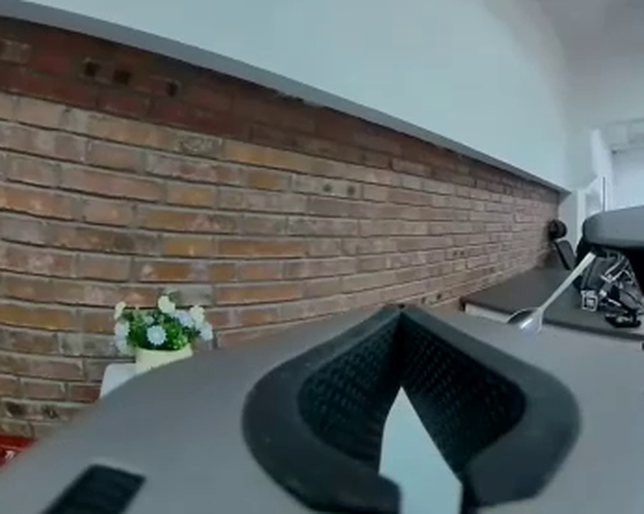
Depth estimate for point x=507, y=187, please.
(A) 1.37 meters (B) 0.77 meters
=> (A)
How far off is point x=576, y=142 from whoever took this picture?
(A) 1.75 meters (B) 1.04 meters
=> (A)
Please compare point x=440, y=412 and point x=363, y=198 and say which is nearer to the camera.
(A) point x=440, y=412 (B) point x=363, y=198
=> (A)
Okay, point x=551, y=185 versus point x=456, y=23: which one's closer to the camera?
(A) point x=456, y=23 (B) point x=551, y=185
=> (A)
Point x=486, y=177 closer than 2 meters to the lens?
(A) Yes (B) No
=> (A)
